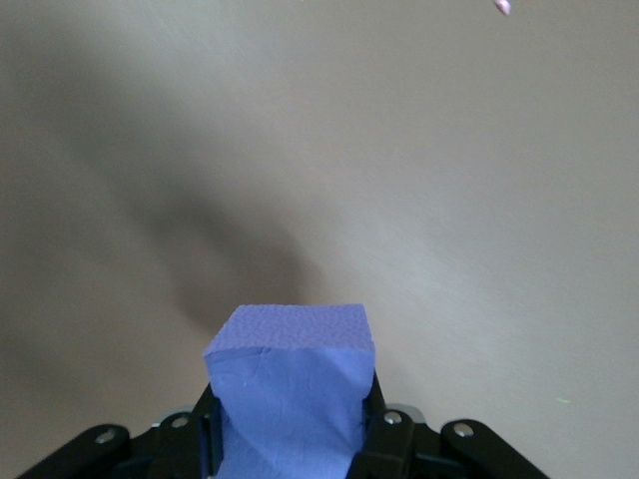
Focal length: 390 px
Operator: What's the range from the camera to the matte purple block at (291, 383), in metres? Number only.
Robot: 0.126
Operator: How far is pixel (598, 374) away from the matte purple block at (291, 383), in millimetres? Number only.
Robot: 249
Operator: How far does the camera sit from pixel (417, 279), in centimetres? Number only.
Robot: 26.2
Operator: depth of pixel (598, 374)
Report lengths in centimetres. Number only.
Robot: 26.5
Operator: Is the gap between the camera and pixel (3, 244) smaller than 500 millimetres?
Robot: Yep.
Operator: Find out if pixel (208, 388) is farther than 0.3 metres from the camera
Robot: Nope.
